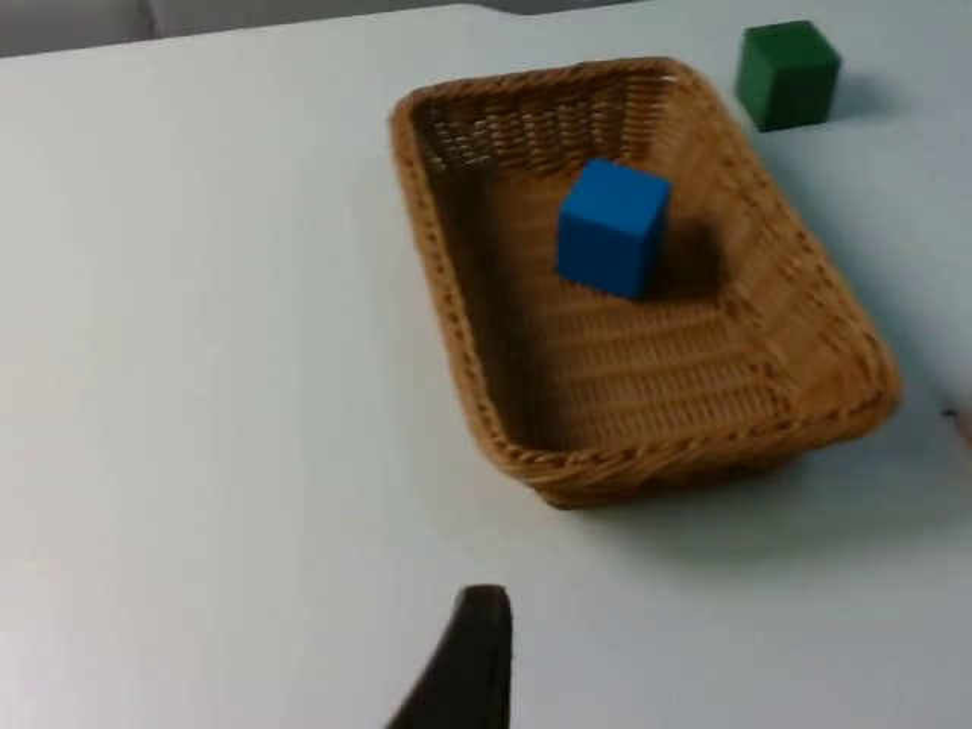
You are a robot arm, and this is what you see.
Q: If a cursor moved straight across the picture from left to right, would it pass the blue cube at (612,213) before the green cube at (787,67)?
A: yes
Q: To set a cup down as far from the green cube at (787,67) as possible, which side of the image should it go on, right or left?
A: left
